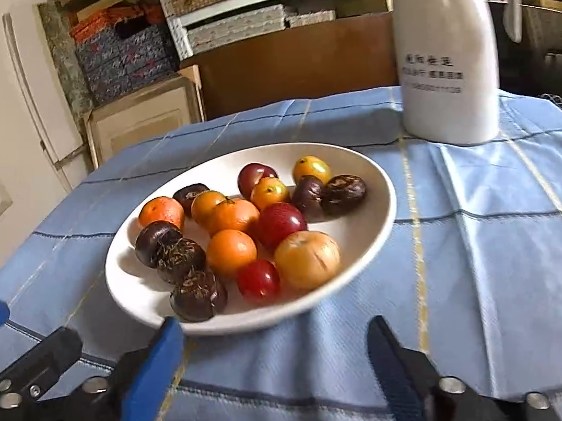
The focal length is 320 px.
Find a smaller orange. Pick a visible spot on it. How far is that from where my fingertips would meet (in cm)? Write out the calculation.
Where the fingertips would meet: at (278, 327), depth ≈ 12.9 cm
Smaller orange: at (231, 249), depth ≈ 22.3 cm
Ahead = object depth − fingertip depth = 22.3 − 12.9 = 9.4 cm
Right of the fingertips ≈ -3.2 cm
Down from the fingertips ≈ -2.9 cm
Straight-line distance = √(ahead² + right² + down²) = √(9.4² + (-3.2)² + (-2.9)²) = 10.3 cm
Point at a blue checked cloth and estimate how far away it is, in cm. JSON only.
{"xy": [524, 263], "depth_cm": 18.6}
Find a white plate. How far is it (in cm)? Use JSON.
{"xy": [144, 296], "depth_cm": 23.7}
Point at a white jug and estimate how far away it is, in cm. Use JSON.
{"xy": [443, 30], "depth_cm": 27.0}
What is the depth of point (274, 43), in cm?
102.4
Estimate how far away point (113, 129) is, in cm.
128.4
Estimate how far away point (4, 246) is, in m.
0.973
